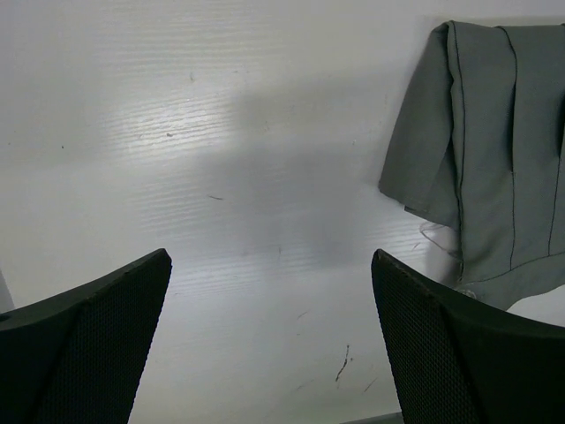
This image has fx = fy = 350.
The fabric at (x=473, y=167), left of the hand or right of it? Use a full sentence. Relative to the gripper, the fabric at (x=473, y=167) is on the right.
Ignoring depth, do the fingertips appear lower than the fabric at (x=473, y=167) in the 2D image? Yes.
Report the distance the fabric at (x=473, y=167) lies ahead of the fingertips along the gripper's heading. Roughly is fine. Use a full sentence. The approach-axis offset between the TCP and the fabric at (x=473, y=167) is 12 cm.
